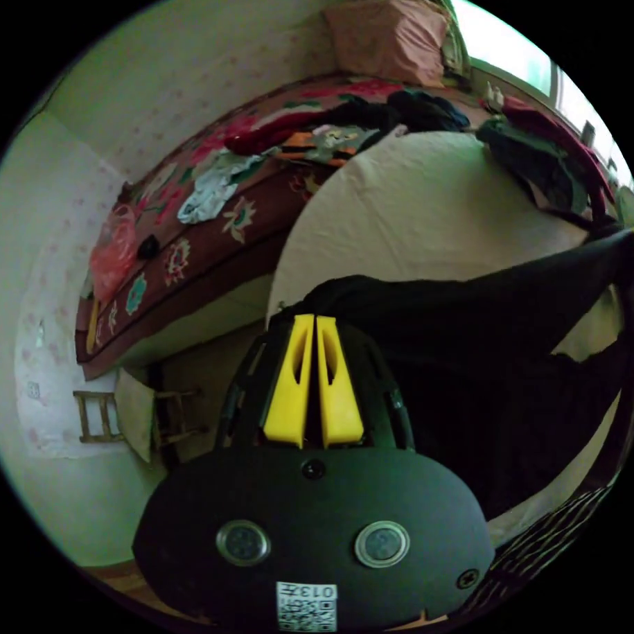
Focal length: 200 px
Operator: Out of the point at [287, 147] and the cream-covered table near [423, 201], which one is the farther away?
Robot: The point at [287, 147].
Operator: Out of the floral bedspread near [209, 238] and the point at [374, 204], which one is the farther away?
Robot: The floral bedspread near [209, 238].
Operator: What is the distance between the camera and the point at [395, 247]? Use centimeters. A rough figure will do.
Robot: 29 centimeters.
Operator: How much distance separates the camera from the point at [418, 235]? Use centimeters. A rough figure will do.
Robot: 28 centimeters.
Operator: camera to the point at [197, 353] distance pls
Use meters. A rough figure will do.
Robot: 1.29 meters.
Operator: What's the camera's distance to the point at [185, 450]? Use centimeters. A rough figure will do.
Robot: 112 centimeters.
